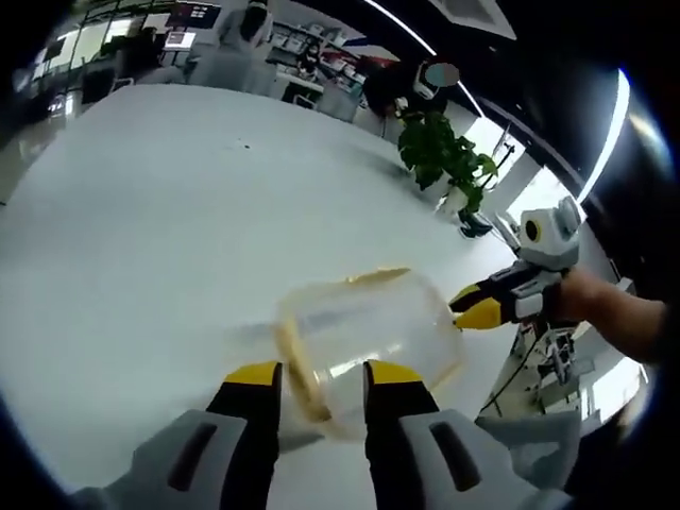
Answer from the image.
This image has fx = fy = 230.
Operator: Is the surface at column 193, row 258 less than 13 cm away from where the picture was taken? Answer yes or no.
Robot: no
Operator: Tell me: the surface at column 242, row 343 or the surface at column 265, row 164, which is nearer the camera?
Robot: Pretty sure it's the surface at column 242, row 343.
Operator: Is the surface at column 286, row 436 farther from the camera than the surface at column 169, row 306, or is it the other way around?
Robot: That would be the surface at column 169, row 306.
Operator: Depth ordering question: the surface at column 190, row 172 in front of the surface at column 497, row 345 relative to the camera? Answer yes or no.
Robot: yes
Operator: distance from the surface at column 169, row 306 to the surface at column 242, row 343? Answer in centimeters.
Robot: Straight line: 7 cm.
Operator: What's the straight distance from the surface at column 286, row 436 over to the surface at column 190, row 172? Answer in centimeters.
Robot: Roughly 34 cm.
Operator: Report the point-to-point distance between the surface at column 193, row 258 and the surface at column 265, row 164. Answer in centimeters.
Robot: Straight line: 24 cm.
